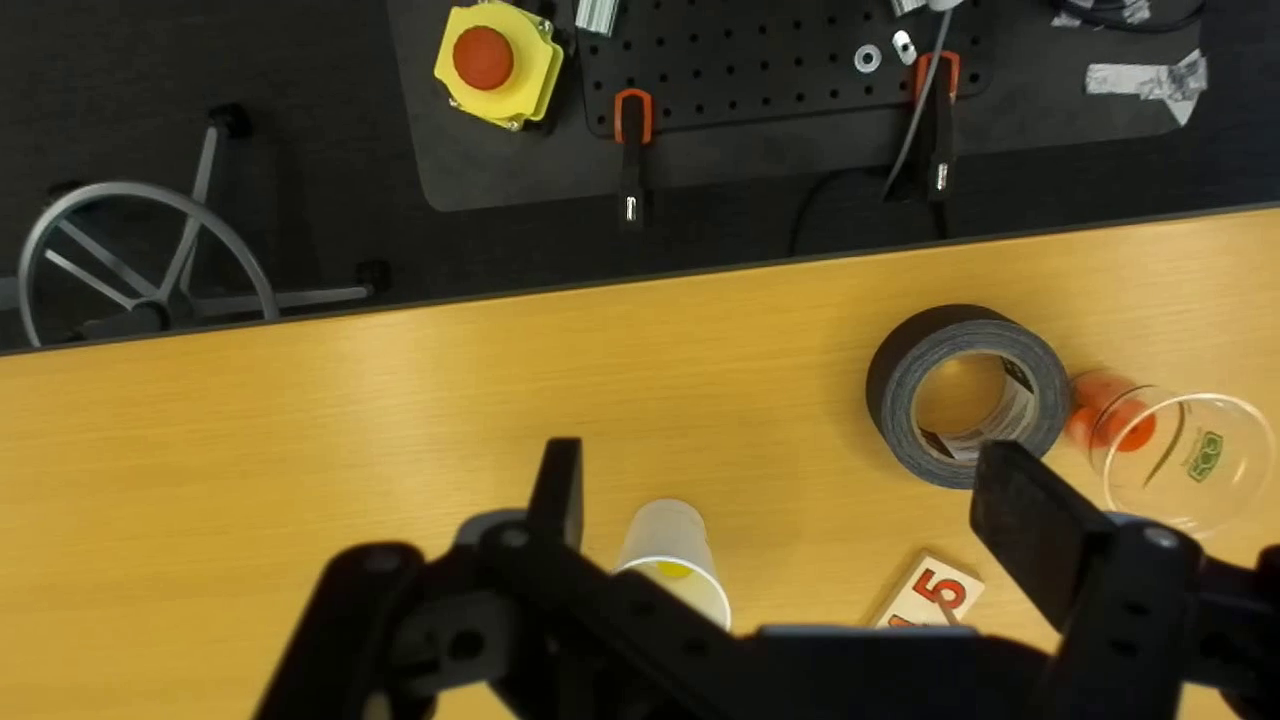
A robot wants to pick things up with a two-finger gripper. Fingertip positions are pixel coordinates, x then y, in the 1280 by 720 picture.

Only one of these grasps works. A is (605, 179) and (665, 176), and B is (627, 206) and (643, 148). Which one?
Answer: A

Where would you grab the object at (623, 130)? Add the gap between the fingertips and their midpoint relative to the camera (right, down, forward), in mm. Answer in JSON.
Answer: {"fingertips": [[611, 158], [657, 159]], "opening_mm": 37, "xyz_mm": [-7, -163, 579]}

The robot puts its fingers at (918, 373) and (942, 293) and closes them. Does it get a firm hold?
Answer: No

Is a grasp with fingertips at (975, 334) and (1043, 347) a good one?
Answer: No

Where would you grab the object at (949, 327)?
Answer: [[982, 363], [1037, 316]]

